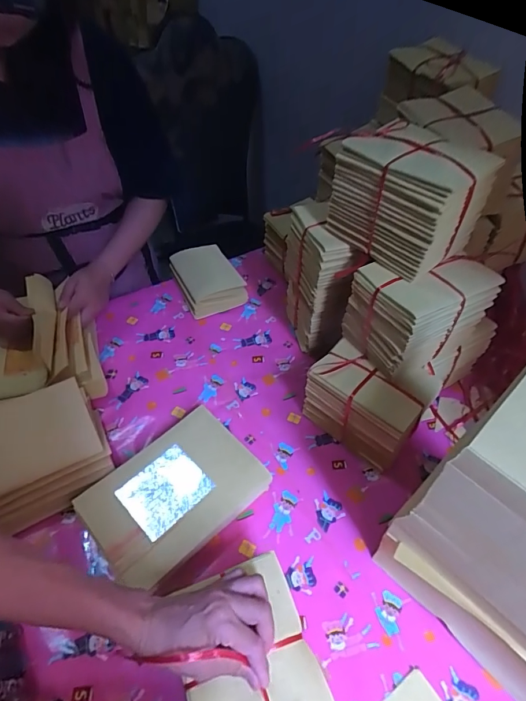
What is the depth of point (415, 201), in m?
0.492
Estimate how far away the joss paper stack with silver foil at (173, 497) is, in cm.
59.7
